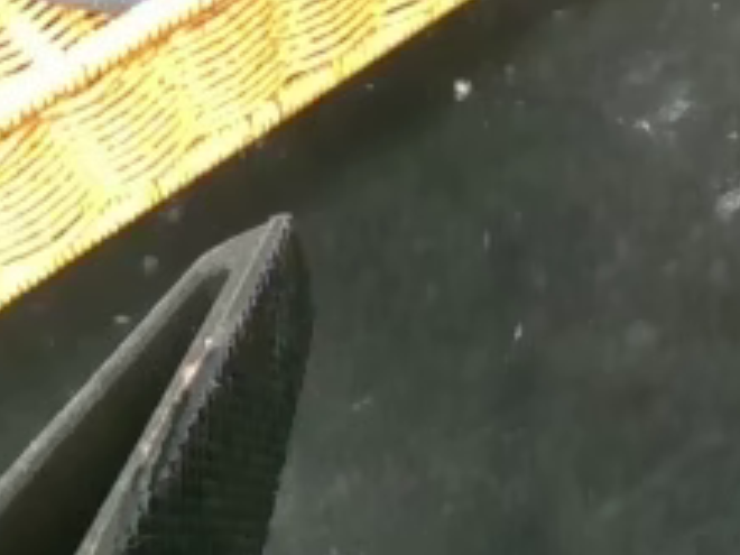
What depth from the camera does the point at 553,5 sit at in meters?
0.343

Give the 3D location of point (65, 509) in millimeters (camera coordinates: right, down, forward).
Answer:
(-22, 17, 89)

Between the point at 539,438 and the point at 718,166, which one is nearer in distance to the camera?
the point at 539,438

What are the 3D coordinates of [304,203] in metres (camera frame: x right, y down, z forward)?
(-0.017, -0.021, 0.327)

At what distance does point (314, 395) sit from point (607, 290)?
85 mm

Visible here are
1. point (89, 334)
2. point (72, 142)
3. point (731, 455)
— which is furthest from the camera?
point (89, 334)

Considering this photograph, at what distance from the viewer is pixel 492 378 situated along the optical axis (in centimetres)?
29.6

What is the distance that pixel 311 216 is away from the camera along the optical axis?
32.5 cm

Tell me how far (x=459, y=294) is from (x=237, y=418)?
0.681 ft

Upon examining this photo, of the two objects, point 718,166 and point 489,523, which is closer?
point 489,523

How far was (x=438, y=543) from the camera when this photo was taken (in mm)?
280

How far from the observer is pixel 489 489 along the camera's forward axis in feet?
0.931

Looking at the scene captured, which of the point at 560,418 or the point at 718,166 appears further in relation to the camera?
the point at 718,166

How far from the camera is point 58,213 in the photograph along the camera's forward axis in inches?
12.34

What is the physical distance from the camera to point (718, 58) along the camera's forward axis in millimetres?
326

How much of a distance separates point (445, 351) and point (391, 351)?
0.048ft

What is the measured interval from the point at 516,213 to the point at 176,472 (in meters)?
0.234

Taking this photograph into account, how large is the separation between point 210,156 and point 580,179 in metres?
0.108

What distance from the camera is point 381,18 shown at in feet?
1.091

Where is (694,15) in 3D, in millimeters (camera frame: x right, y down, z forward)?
(103, -84, 333)

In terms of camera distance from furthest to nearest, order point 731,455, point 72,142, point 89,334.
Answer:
point 89,334, point 72,142, point 731,455

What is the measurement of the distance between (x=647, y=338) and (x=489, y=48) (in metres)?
0.107

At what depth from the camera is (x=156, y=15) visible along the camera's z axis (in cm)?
27.9
